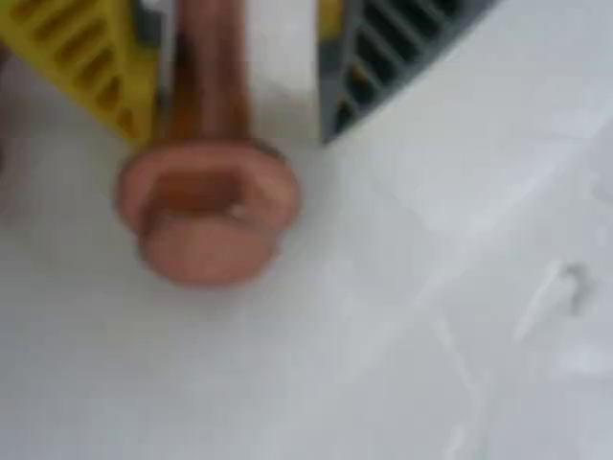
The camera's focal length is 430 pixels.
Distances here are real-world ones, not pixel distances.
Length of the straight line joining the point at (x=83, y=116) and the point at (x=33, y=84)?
1.4 cm.
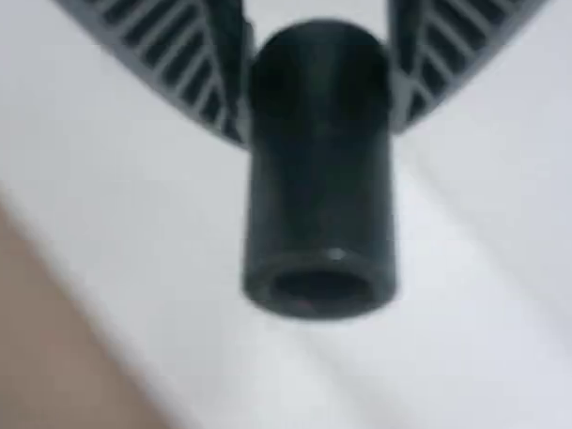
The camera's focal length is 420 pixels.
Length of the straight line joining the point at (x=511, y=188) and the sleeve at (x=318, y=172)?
12.6 cm.
